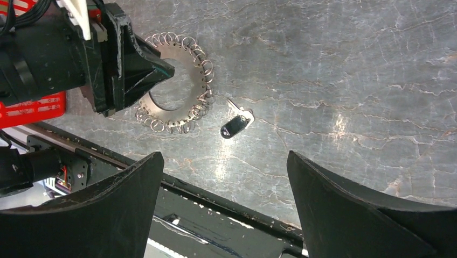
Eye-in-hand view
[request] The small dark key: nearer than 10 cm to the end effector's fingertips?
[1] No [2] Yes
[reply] 1
